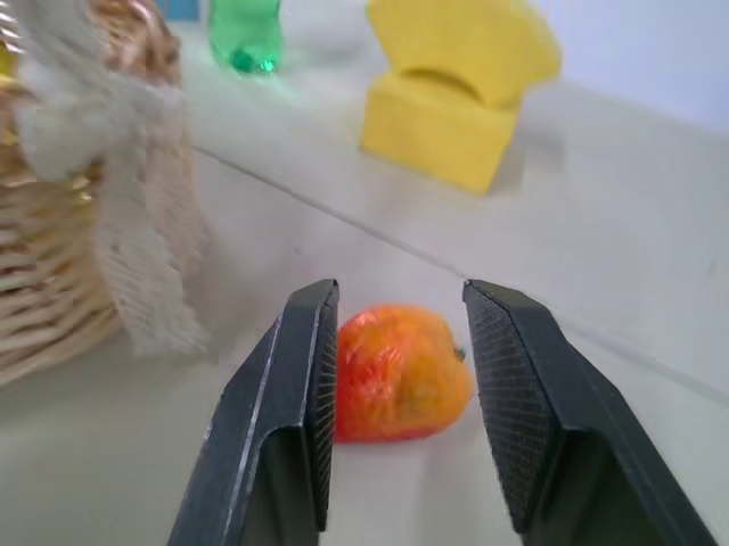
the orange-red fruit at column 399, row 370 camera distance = 14.7 centimetres
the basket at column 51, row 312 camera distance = 14.0 centimetres
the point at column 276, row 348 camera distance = 6.9 centimetres
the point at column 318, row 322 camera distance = 7.3 centimetres
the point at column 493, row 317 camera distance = 8.1 centimetres
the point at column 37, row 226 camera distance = 12.1 centimetres
